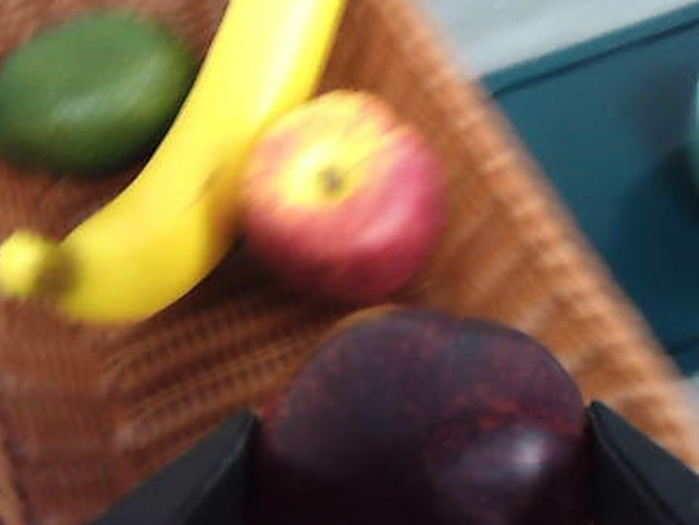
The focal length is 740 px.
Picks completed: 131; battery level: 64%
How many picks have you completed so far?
131 picks
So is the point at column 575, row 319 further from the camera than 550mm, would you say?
no
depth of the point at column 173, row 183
270mm
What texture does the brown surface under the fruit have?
It has a woven, wicker-like texture.
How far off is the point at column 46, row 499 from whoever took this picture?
226mm
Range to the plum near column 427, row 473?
102mm
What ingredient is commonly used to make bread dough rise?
Yeast
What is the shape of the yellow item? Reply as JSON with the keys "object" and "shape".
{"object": "banana", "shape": "long and curved"}
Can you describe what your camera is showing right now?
I see a dark purple-red fruit between my gripper's fingers, above a brown woven basket holding a banana, a red and yellow apple-like fruit and a dark green oval fruit.
